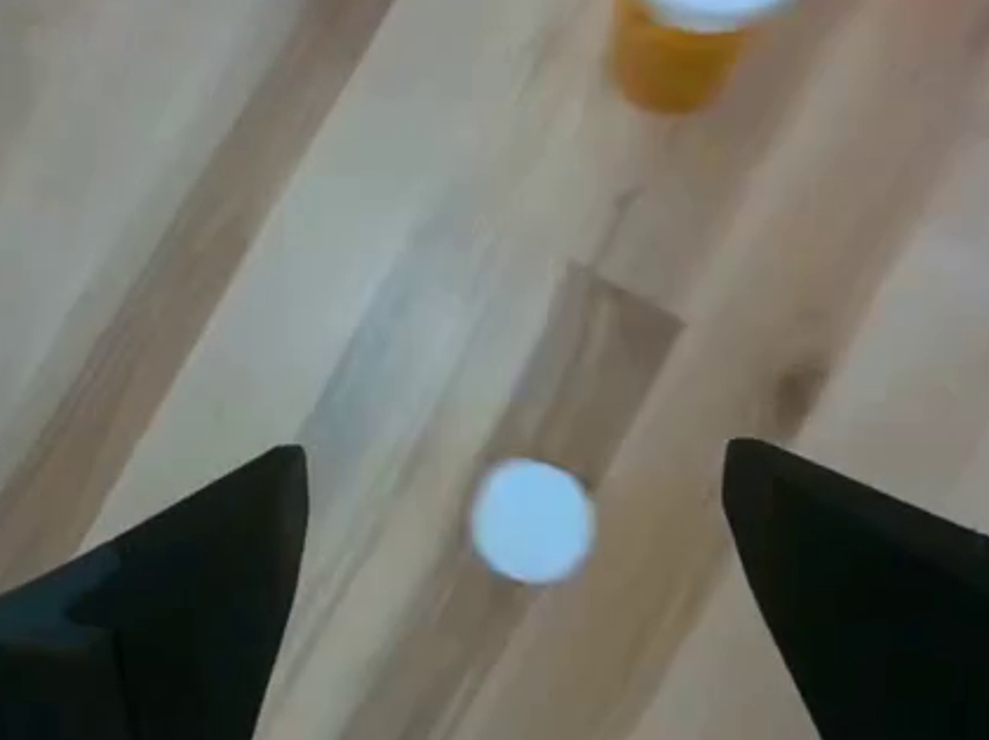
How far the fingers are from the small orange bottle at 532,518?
6 centimeters

